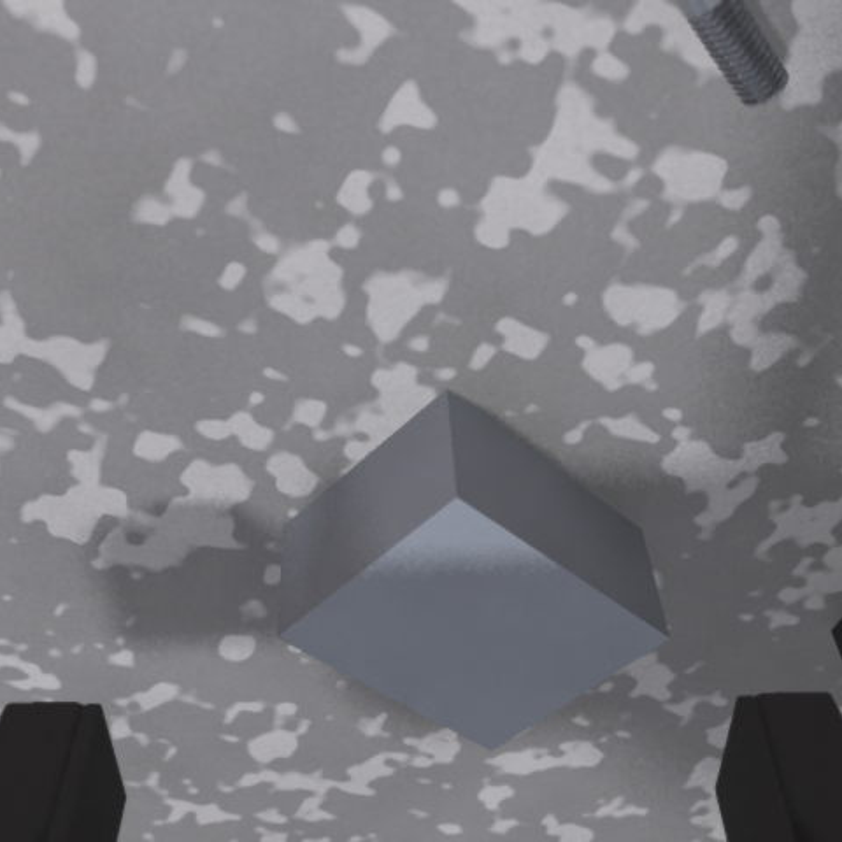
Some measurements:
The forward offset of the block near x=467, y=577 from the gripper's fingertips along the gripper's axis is 24 millimeters.
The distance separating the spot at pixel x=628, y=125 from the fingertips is 80 millimeters.
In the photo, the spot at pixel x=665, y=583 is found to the right of the gripper.
